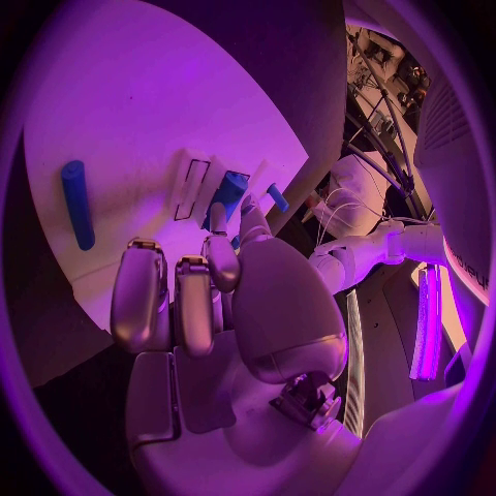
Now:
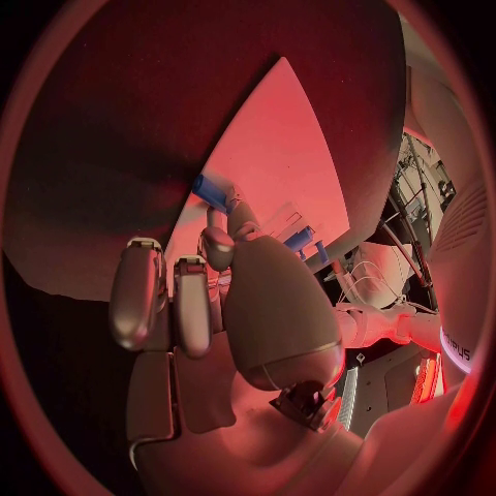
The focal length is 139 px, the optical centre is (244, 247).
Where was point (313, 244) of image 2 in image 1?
[265, 192]
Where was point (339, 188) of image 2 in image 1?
[266, 98]
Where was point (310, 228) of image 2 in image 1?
[237, 174]
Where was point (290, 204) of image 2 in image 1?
[185, 153]
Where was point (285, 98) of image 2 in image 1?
out of view
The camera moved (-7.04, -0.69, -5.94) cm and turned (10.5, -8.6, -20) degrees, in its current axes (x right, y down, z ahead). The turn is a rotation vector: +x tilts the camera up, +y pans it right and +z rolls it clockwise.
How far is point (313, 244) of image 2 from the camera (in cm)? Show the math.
Same point in image 1: (265, 192)
Lens distortion: too large to triangulate
Depth ≈ 29.9 cm
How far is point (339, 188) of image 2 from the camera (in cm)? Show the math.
Same point in image 1: (266, 98)
Lens distortion: too large to triangulate
Depth ≈ 17.2 cm
